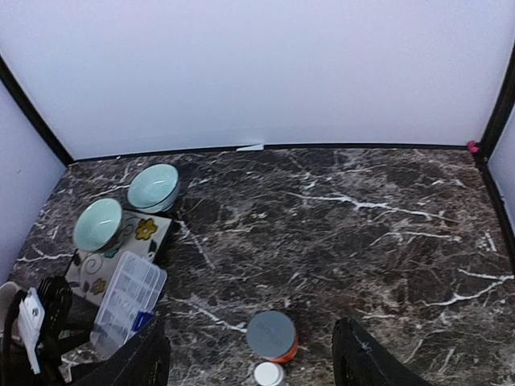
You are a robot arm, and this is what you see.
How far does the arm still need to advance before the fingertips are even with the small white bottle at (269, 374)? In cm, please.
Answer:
9.2
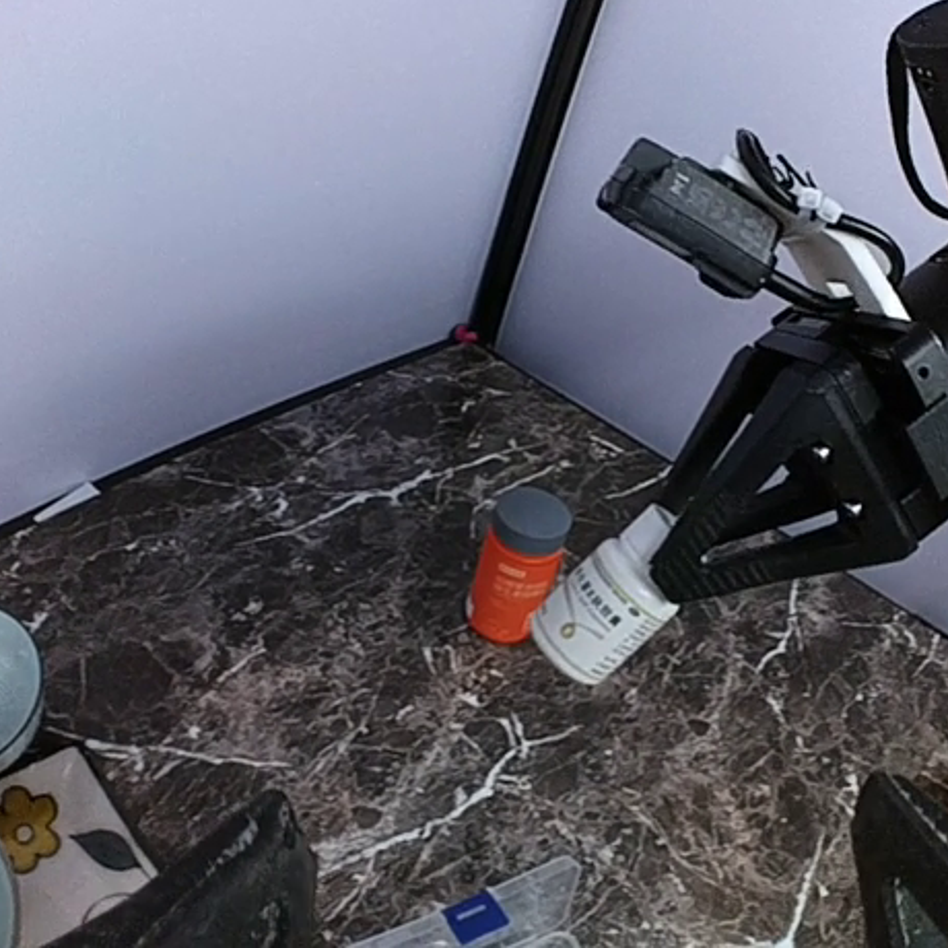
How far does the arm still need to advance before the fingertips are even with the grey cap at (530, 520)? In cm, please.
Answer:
33.5
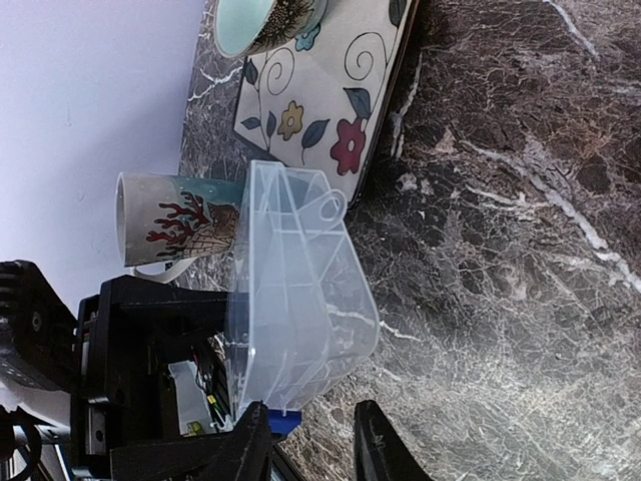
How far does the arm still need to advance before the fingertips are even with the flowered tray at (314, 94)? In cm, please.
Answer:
21.7
